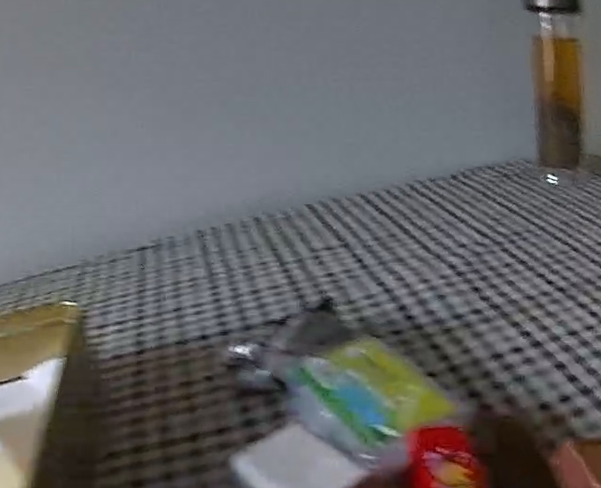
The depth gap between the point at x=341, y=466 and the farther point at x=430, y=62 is 37.6 cm.
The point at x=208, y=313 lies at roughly 37.8 cm from the camera.
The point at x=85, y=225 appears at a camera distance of 51.9 cm.
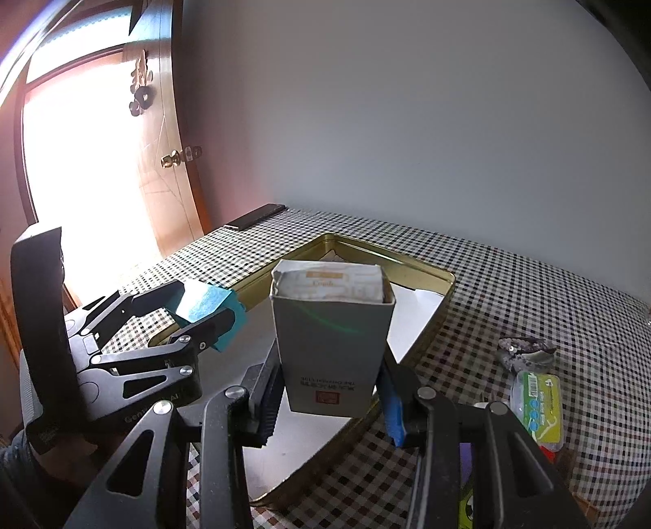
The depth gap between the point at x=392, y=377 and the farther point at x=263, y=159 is 56.9 cm.
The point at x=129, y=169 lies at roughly 103.7 cm from the camera.
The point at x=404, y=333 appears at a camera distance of 24.6 cm.
